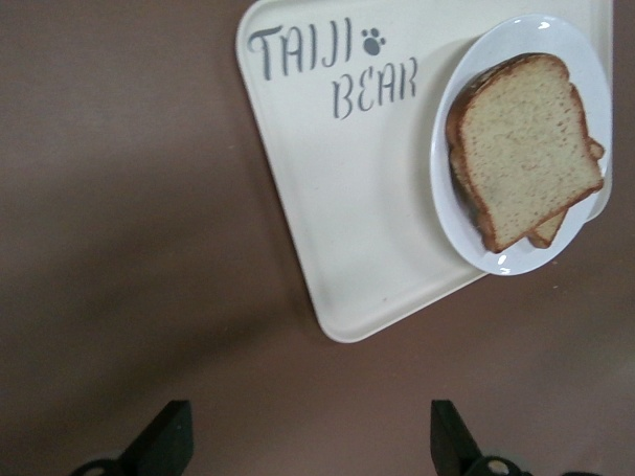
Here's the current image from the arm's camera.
Work out how much the end effector should move sideways and vertically to point at the plate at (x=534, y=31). I need it in centimeters.
Answer:
right 17.7 cm; up 23.7 cm
Test item: indicate whether the tray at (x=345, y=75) is located left or right of the gripper.
Answer:
right
How far is the plate beyond where the jaws currently end, along the gripper axis in centimeters?
Answer:
20.0 cm
